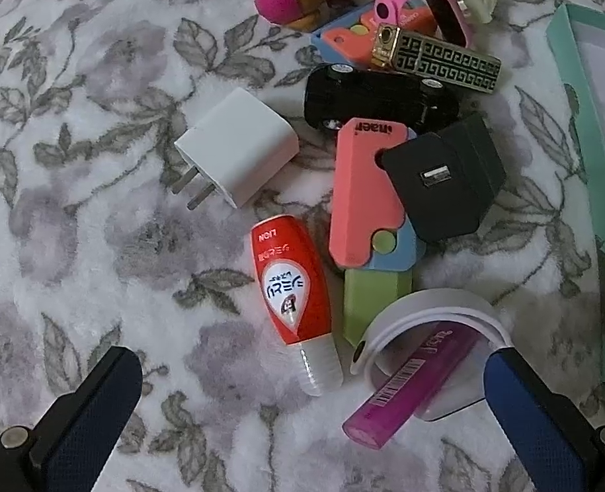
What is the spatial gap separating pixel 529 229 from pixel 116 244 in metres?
0.207

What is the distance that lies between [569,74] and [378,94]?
133mm

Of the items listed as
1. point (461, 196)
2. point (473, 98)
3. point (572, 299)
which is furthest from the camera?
point (473, 98)

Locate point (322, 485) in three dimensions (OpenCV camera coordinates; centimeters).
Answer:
(0.8, 10.5, 15.6)

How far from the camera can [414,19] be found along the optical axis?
19.3cm

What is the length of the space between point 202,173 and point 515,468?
20.2cm

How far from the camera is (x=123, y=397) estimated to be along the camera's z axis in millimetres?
96

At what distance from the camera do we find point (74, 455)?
6.8cm

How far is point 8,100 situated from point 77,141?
88 millimetres

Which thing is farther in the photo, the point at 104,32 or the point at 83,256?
the point at 104,32

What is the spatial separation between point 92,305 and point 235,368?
79mm

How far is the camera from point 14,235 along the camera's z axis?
0.192m

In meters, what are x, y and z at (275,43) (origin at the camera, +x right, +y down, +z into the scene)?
(-0.016, -0.118, 0.216)

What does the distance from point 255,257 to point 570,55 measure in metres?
0.214

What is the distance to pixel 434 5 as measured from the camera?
0.181 meters

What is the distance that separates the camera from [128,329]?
177mm

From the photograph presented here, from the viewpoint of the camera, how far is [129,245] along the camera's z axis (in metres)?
0.188

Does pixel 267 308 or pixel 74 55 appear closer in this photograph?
pixel 267 308

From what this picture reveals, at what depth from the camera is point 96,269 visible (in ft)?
0.608

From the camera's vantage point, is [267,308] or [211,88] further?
[211,88]

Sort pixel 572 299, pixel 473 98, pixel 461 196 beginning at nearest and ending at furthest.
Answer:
pixel 461 196, pixel 572 299, pixel 473 98

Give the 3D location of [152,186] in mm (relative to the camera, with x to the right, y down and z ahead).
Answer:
(-76, -30, 195)

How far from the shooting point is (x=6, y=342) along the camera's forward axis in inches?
6.95
